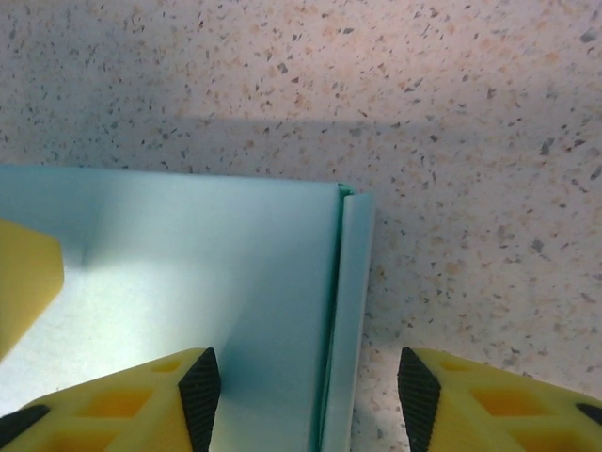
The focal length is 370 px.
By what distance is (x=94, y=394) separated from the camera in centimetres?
6.7

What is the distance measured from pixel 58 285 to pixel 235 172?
2.89 inches

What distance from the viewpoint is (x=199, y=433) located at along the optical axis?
0.080 metres

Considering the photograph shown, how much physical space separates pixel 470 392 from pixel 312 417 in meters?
0.043

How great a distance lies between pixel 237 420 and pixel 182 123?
11.8 centimetres

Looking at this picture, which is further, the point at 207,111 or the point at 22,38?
the point at 22,38

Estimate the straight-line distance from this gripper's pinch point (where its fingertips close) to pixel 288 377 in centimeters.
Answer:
0.6

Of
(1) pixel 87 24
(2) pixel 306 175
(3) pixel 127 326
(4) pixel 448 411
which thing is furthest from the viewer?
(1) pixel 87 24

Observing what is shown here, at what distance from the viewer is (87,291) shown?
0.371 ft

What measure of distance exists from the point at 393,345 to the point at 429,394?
58 mm

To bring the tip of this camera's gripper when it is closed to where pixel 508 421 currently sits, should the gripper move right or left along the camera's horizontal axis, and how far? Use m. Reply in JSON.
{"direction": "right", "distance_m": 0.031}

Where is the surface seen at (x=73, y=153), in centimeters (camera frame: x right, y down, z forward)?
(-10.9, -3.6, 17.5)

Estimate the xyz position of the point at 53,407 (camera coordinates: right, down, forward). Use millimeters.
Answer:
(-43, 30, 63)

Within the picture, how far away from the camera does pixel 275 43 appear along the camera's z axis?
14.7 cm

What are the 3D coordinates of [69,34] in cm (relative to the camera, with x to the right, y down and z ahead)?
(-11.4, -9.6, 17.9)

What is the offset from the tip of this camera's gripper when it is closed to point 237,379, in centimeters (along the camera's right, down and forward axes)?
(-1.9, 0.5, 0.6)

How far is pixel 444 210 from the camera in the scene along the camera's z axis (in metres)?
0.126

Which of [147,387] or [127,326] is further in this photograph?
[127,326]

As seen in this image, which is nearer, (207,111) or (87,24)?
(207,111)

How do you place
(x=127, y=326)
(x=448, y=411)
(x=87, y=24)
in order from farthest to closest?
(x=87, y=24), (x=127, y=326), (x=448, y=411)

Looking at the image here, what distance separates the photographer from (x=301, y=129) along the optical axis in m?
0.142

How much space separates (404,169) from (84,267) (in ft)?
0.362

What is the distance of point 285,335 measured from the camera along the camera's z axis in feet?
0.316

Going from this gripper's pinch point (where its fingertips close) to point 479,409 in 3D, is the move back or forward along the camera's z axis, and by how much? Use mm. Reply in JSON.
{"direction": "back", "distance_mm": 31}

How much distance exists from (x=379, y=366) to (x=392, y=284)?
2.9 cm

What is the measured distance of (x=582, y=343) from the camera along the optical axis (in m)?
0.113

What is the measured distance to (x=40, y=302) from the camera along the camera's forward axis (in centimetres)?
9.5
